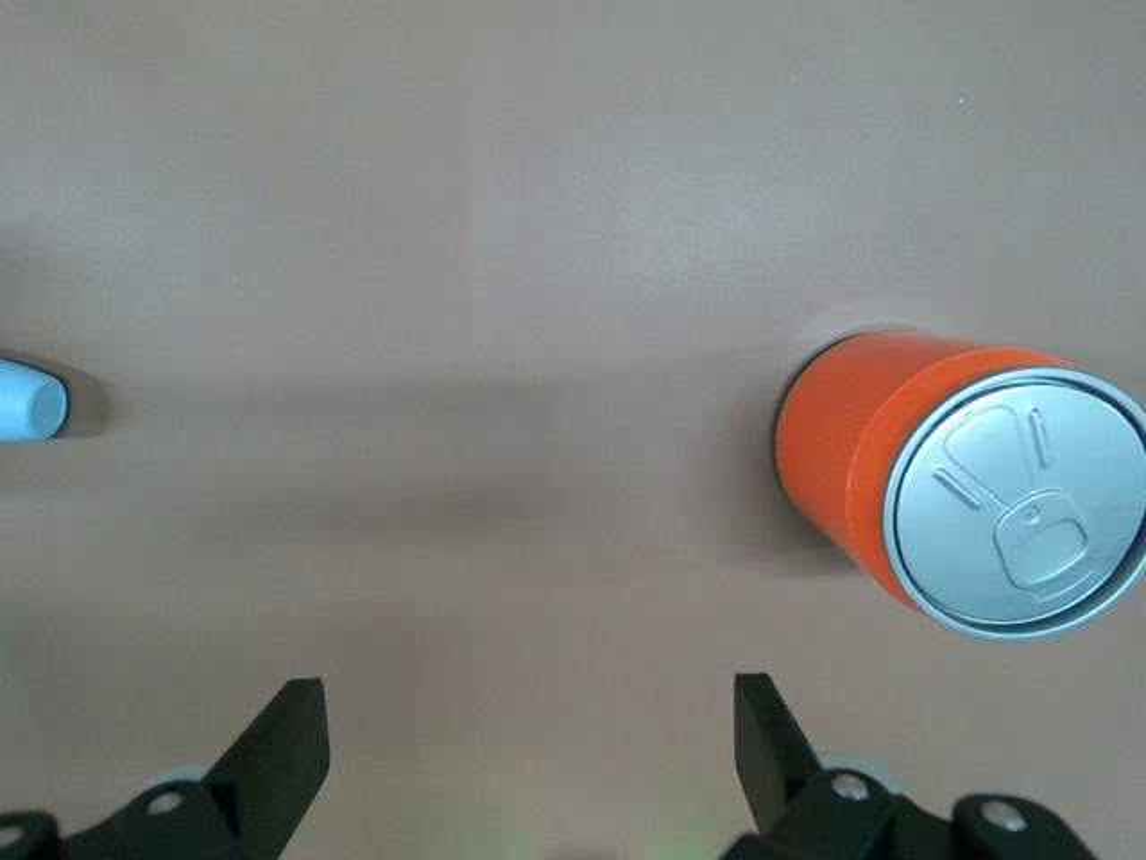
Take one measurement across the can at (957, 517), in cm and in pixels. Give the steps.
Actual span ≈ 16.5 cm
Endpoints: (942, 622), (984, 345)
Span in the image = sqrt((984 - 942)^2 + (622 - 345)^2) = 280 px
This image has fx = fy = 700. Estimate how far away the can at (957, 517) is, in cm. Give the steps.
Depth = focal length * actual span / span in the image = 700 * 16.5 / 280 = 41.2 cm
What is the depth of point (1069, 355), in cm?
57.6
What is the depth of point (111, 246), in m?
0.563
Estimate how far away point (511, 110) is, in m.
0.539
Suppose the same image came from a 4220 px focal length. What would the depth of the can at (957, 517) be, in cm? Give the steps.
Depth = focal length * actual span / span in the image = 4220 * 16.5 / 280 = 248.7 cm
